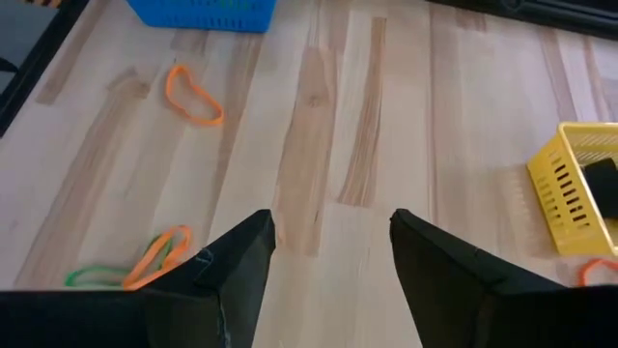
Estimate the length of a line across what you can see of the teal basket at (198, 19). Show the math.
Actual size ≈ 13.1 cm
Edge pixels: (138, 16), (271, 16)
Size in the image = 271 - 138 = 133 px
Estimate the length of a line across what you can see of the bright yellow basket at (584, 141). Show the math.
Actual size ≈ 10.9 cm
Edge pixels: (572, 123), (572, 254)
Size in the image = 254 - 123 = 131 px
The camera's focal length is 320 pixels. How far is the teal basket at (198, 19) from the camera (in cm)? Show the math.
Depth = focal length × actual size / size in the image = 320 × 13.1 / 133 = 31.5 cm
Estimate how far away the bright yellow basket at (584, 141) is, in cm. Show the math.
Depth = focal length × actual size / size in the image = 320 × 10.9 / 131 = 26.6 cm
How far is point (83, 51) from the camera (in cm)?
30.2
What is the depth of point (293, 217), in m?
0.261
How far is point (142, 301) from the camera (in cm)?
3.4
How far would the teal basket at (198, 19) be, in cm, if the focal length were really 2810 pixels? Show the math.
Depth = focal length × actual size / size in the image = 2810 × 13.1 / 133 = 276.8 cm
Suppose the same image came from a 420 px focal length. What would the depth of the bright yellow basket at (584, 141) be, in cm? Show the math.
Depth = focal length × actual size / size in the image = 420 × 10.9 / 131 = 34.9 cm
